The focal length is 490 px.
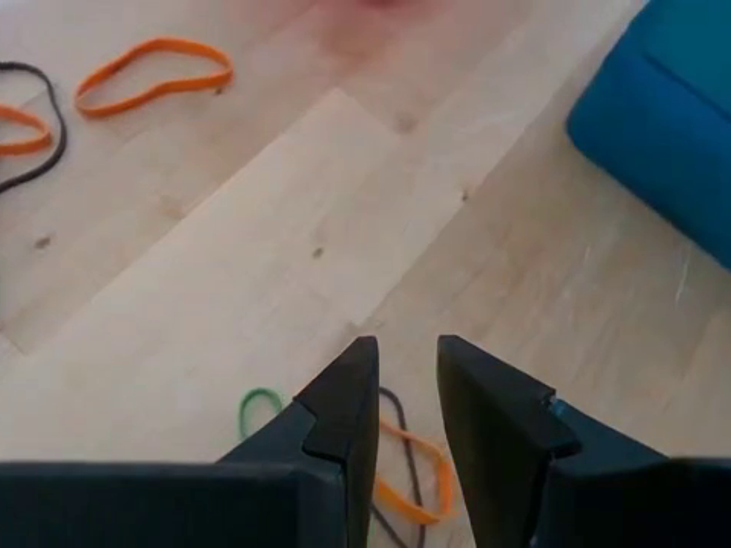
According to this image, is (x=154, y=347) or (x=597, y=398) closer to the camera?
(x=154, y=347)

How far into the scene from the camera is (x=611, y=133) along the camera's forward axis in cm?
26.3

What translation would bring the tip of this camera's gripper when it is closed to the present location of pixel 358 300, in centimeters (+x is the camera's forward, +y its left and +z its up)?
(11.8, 1.2, 0.8)

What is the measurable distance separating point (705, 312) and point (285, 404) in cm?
22.7

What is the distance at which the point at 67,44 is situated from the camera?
0.798ft

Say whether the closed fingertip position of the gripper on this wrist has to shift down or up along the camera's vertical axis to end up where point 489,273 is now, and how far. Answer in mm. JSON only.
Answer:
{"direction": "up", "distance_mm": 21}

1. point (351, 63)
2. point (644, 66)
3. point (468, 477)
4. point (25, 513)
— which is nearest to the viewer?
point (25, 513)

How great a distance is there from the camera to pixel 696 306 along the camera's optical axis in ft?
0.872

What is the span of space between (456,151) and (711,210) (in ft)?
0.450

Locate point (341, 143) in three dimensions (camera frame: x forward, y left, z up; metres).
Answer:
(0.256, 0.012, 0.067)

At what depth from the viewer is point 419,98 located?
0.278 meters

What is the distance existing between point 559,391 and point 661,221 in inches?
4.97

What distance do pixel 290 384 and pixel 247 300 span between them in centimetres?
4.1

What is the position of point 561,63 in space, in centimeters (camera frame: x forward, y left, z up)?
(31.2, -12.3, 13.3)

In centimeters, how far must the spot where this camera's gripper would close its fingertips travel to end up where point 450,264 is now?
14.1

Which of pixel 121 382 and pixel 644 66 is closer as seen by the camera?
pixel 121 382

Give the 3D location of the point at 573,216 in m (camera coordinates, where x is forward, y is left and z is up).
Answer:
(0.270, -0.113, 0.031)

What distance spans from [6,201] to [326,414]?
21.2cm

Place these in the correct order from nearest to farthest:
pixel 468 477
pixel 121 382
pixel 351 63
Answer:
1. pixel 468 477
2. pixel 121 382
3. pixel 351 63

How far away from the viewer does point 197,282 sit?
0.215 m

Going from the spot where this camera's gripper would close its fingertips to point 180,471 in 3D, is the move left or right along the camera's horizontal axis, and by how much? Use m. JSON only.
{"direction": "left", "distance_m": 0.022}

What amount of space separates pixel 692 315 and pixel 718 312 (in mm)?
18

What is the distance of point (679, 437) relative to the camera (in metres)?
0.236

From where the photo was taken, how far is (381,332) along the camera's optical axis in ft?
0.735

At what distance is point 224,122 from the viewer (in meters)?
0.246

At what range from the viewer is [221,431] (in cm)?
19.5
